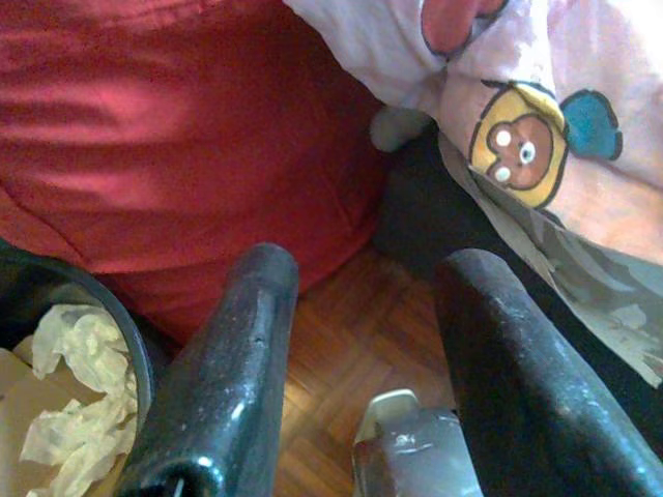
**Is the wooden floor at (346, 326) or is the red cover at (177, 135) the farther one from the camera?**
Farther: the wooden floor

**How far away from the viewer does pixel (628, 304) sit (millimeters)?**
The camera is 354 millimeters from pixel (628, 304).

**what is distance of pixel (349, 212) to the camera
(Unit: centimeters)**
Depth: 57.9 centimeters.

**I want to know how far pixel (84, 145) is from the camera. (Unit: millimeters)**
Close to 251 millimeters.

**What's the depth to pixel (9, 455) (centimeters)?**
The depth is 40.9 centimeters.

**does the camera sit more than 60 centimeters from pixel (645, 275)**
No.

